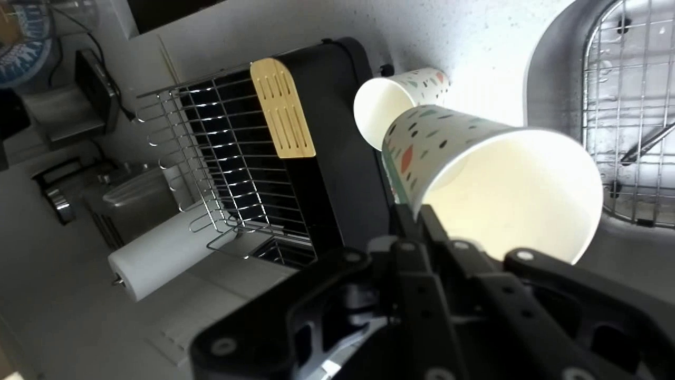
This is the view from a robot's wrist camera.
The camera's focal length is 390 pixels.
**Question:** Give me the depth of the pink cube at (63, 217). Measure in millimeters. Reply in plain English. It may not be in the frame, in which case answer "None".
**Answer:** None

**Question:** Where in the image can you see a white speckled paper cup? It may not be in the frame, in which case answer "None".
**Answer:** (445, 138)

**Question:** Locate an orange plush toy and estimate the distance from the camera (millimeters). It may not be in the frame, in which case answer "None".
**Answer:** None

